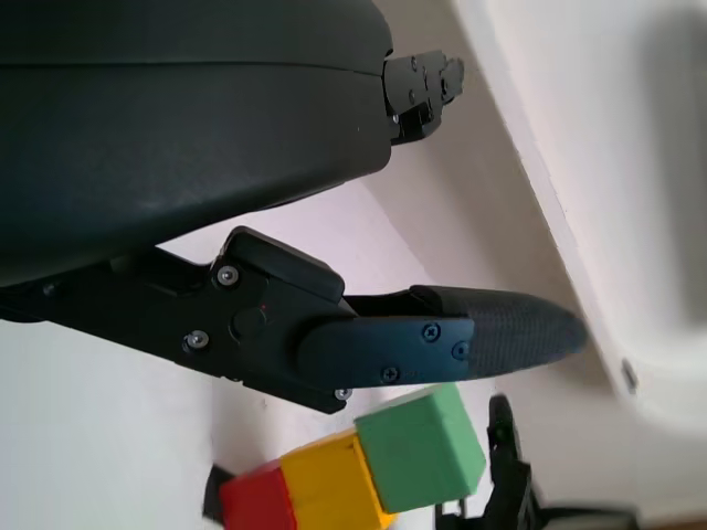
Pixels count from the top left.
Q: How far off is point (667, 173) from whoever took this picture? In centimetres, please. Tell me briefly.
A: The camera is 54 centimetres from point (667, 173).
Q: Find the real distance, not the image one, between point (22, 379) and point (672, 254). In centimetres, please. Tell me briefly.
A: Close to 73 centimetres.
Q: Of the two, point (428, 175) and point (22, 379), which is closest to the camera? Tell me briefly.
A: Point (22, 379) is in front.
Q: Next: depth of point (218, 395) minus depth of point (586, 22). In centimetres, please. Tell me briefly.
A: Depth difference is -20 centimetres.
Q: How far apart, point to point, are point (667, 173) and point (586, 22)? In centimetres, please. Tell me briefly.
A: roughly 22 centimetres
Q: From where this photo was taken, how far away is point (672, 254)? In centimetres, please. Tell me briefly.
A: 60 centimetres.
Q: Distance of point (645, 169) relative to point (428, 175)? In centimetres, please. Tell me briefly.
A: About 27 centimetres apart.
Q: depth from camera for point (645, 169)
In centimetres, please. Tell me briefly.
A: 55 centimetres.
